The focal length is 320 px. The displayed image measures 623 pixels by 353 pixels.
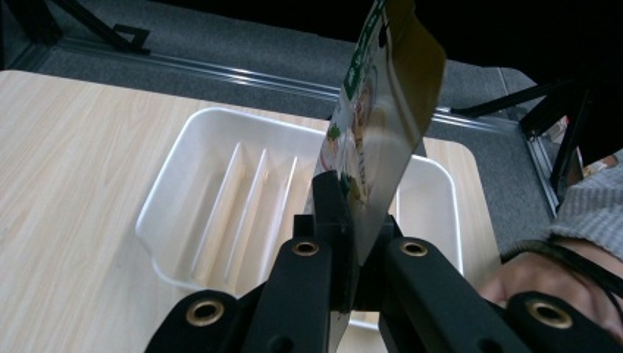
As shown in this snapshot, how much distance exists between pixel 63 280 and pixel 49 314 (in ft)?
0.09

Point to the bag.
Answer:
[382,116]

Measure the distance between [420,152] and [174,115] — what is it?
1.016ft

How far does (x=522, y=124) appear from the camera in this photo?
4.726 ft

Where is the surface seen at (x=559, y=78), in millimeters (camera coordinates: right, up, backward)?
(993, 394, -1269)

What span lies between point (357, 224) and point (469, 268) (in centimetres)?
31.5

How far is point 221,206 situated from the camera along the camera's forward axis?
0.30m

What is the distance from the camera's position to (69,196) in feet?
1.00

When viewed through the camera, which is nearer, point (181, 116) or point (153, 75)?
point (181, 116)

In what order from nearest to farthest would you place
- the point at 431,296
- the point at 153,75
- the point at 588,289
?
the point at 431,296 → the point at 588,289 → the point at 153,75

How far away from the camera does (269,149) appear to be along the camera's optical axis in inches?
12.07

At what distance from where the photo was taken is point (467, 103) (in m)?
1.48

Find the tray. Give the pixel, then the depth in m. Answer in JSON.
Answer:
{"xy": [221, 191], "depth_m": 0.285}

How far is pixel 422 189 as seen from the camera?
31.0cm

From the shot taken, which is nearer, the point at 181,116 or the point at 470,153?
the point at 181,116

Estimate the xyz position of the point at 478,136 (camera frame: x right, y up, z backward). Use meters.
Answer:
(0.719, 0.176, -1.371)

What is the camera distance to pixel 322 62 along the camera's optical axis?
1.47 m

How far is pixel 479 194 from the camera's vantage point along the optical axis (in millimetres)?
394

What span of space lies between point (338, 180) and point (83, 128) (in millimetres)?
350
